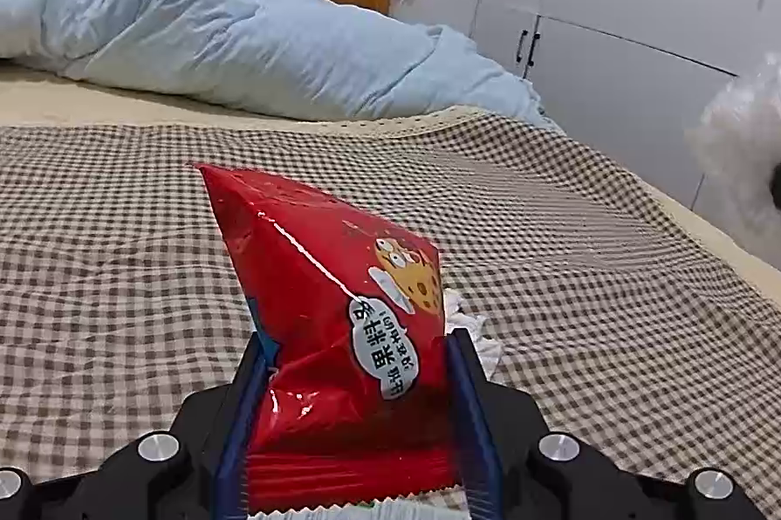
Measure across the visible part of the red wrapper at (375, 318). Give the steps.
Physical size ≈ 4.1 cm
Endpoints: (261, 336), (442, 309)
Size in the image = √((442 − 261)² + (336 − 309)²) = 183 px
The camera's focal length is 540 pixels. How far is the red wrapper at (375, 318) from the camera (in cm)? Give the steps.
Depth = focal length × physical size ÷ size in the image = 540 × 4.1 ÷ 183 = 12.1 cm
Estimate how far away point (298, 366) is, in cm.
10.7
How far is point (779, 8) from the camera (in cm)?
90.7
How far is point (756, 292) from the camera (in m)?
0.529
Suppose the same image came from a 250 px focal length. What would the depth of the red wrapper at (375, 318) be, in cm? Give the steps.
Depth = focal length × physical size ÷ size in the image = 250 × 4.1 ÷ 183 = 5.6 cm
